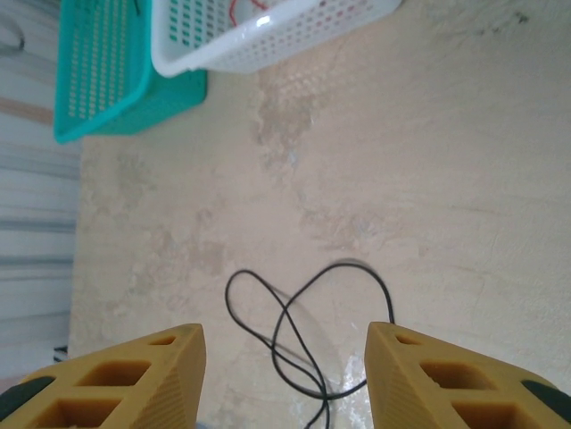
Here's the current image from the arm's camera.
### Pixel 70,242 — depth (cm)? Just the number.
74.7

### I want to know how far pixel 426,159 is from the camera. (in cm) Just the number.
28.4

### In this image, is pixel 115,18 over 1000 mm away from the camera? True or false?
False

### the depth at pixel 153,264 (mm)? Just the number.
514

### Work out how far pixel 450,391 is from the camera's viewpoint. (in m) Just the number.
0.061

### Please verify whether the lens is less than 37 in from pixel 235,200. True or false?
True

